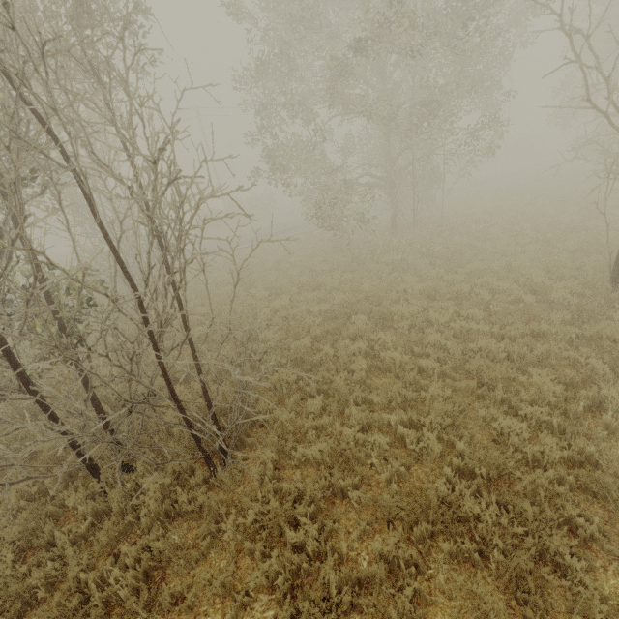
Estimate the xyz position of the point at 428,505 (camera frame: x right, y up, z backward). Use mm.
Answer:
(1537, -2520, -3982)

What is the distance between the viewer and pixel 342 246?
17.1 m

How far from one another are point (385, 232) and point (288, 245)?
6.00 metres

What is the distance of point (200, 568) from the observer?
162 inches

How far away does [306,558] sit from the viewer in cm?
375

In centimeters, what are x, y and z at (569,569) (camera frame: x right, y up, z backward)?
(279, -279, -332)

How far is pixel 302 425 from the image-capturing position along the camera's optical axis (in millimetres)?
6000

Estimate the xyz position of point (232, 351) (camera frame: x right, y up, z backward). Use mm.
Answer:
(-2075, -1135, -8352)

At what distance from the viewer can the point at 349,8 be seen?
1357cm

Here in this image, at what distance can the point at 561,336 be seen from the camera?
670 cm

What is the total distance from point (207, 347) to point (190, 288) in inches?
266

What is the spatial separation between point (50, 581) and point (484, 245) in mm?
15343

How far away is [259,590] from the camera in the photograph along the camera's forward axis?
387cm

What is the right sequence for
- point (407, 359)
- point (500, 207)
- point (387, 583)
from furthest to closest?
point (500, 207) > point (407, 359) > point (387, 583)

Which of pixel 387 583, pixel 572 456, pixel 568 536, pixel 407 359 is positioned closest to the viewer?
pixel 387 583

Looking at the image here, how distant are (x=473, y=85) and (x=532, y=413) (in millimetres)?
12817

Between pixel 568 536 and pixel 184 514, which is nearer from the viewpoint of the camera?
pixel 568 536

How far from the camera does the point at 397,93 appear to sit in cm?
1525

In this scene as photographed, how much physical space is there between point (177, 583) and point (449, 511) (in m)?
3.69

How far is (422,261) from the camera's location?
1259 cm

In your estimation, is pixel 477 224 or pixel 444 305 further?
pixel 477 224
